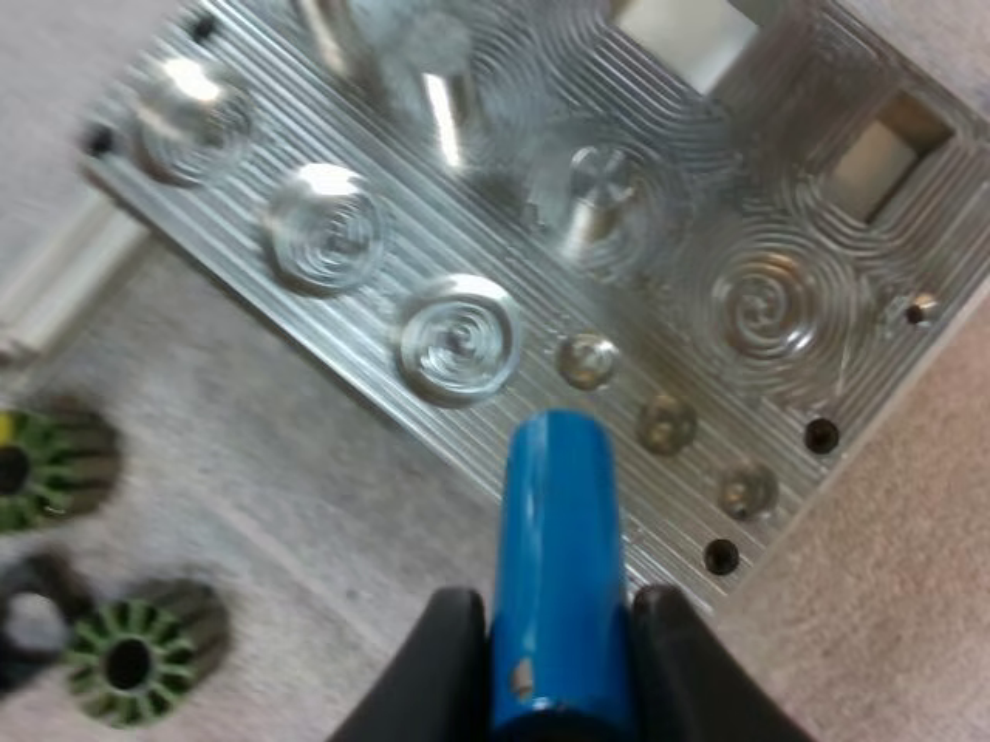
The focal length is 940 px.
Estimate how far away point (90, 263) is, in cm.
31.7
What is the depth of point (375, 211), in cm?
28.4
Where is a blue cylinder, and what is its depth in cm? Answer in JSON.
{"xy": [556, 527], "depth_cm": 11.4}
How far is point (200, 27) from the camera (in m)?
0.289
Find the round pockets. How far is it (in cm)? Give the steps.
Position in the image: (327, 232)
Edges: (301, 167), (346, 292)
Size in the image = sqrt((346 - 301)^2 + (292 - 167)^2) = 133 px
True size ≈ 4.0 cm
Distance from the camera = focal length * true size / size in the image = 940 * 4.0 / 133 = 28.3 cm
